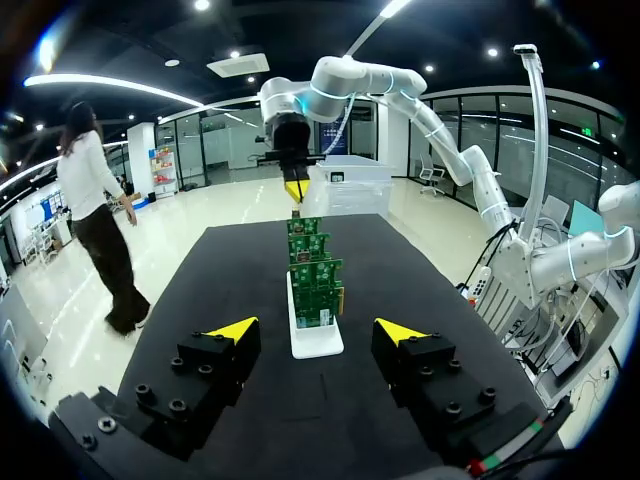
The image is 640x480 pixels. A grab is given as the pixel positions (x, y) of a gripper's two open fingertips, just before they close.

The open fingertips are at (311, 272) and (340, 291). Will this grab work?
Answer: Yes

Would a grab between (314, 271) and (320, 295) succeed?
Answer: Yes

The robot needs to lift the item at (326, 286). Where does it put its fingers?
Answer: [[285, 286], [345, 278]]

